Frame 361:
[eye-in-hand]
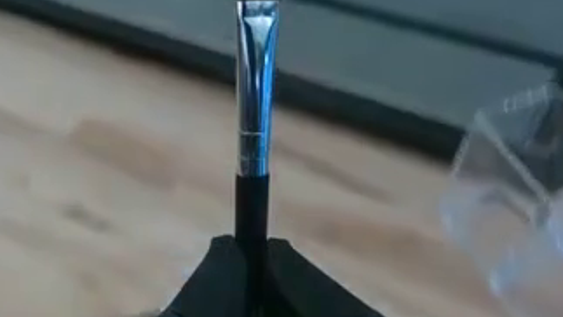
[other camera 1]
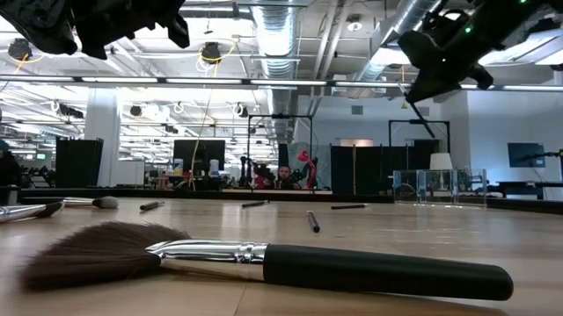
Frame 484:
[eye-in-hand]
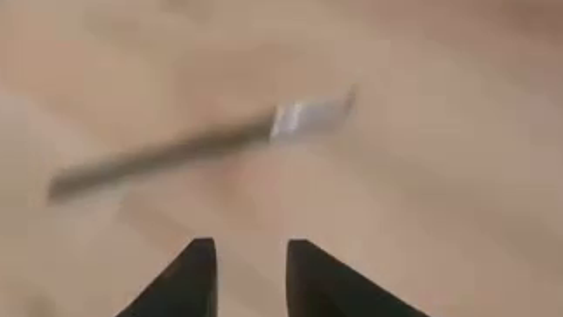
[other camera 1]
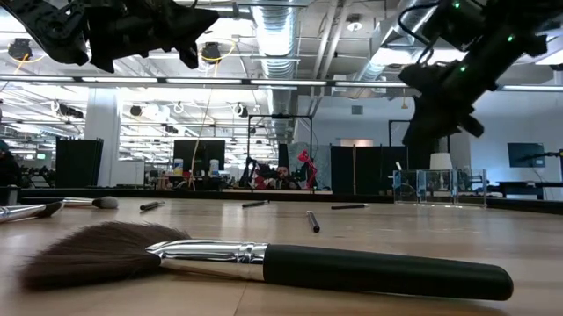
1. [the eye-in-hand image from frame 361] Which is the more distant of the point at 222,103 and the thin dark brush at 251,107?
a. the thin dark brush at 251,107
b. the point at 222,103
b
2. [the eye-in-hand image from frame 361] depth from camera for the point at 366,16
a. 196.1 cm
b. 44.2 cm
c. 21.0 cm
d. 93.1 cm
a
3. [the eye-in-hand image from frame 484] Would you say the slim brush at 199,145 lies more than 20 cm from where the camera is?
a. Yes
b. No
a
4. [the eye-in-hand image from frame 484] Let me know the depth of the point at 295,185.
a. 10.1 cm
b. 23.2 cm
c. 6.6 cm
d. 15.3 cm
b
